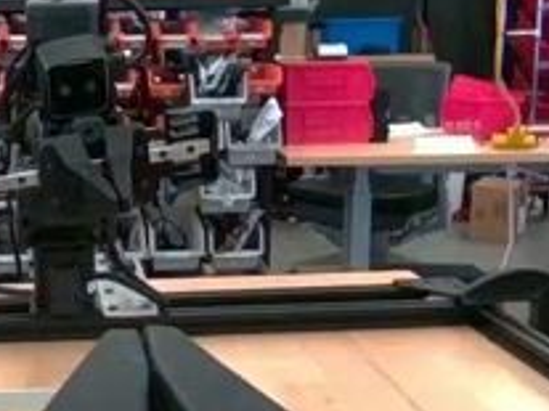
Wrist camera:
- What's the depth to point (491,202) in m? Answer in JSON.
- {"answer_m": 3.60}
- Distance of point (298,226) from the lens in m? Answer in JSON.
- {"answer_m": 3.04}
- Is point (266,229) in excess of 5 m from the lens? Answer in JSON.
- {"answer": false}
